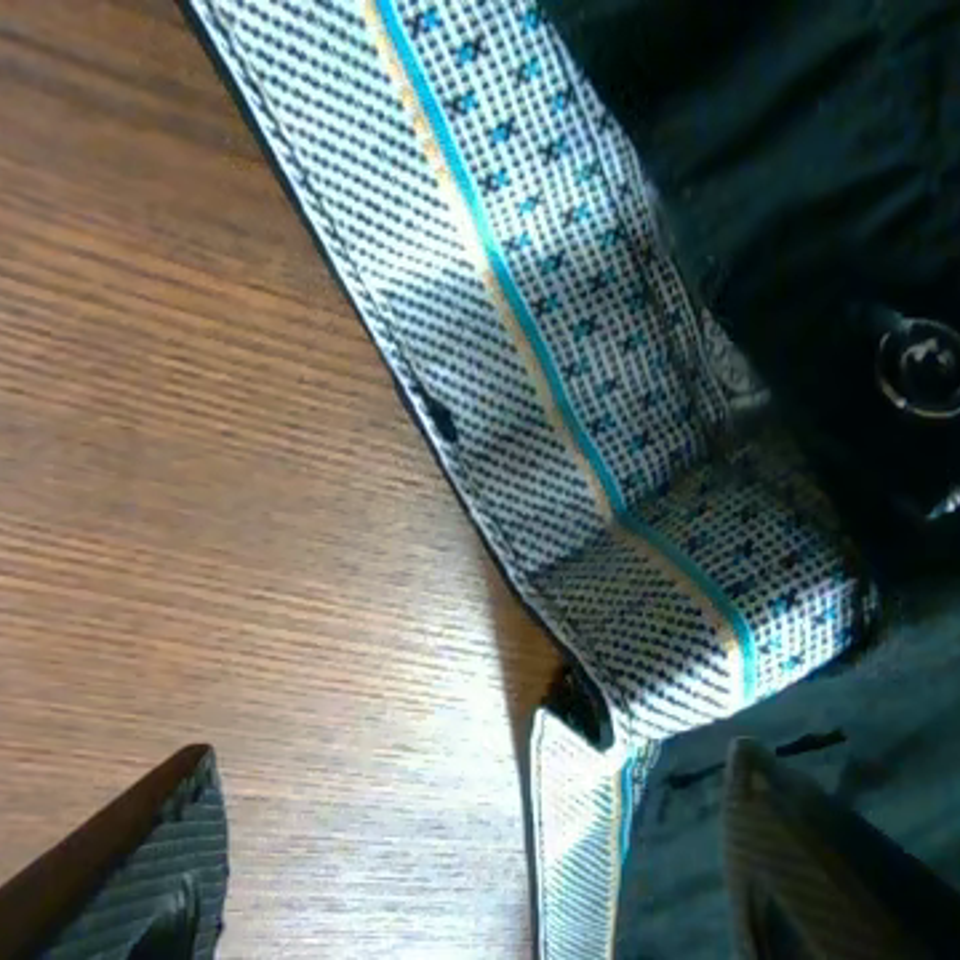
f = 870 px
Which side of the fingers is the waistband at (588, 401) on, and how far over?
1.7 cm to the right
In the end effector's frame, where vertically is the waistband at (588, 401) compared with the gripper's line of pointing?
2.4 cm up
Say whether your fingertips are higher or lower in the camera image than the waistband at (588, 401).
lower
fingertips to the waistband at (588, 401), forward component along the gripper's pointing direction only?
~5.6 cm
